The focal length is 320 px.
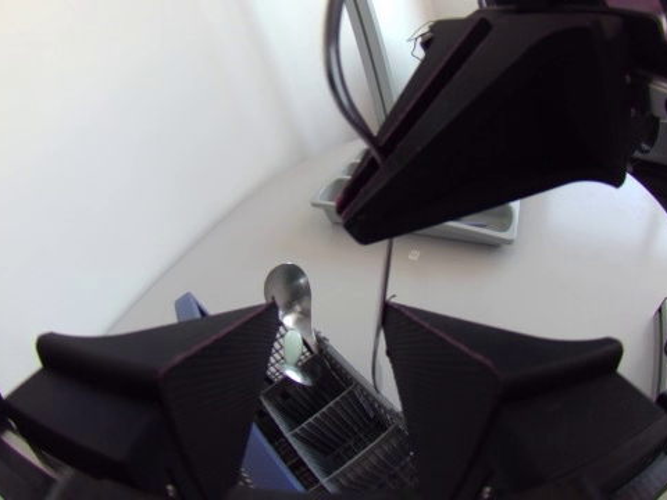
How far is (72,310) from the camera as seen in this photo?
48.7 cm

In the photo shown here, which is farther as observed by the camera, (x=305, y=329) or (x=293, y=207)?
(x=293, y=207)

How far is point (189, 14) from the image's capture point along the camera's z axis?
528 millimetres

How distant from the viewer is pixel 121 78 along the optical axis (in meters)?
0.47

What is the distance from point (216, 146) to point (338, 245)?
41.1 cm

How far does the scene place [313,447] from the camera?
0.23 meters

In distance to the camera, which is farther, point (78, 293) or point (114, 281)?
point (114, 281)

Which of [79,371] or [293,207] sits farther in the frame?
[293,207]

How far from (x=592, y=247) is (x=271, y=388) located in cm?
48.0

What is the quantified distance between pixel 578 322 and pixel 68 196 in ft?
2.82

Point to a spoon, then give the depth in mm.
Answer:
(291, 300), 248 mm

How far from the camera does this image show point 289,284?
242 mm

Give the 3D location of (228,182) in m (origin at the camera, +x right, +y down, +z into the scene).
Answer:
(-0.267, -0.169, 0.757)

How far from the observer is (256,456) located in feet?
0.39

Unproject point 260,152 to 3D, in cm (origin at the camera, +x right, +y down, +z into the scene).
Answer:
(-20.0, -26.6, 81.5)

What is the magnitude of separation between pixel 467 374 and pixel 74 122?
0.69 metres

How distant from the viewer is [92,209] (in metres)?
0.50

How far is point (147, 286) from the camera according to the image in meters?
0.63
